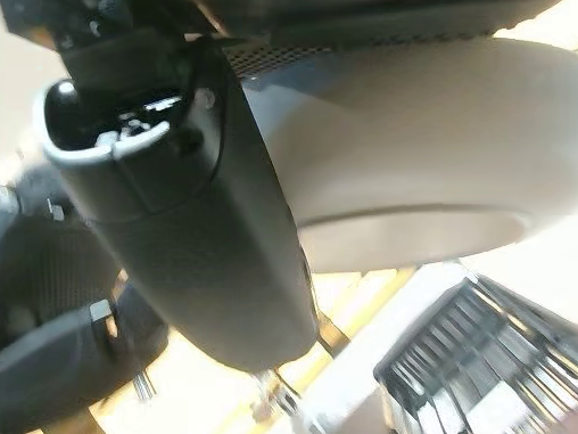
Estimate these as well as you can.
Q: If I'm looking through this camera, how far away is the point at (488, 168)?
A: 11 cm
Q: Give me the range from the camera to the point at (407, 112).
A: 10 cm
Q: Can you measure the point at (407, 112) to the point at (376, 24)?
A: 4 cm
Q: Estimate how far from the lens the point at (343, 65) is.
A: 8 cm
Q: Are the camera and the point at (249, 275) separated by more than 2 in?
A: Yes
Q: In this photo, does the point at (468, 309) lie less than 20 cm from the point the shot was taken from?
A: No
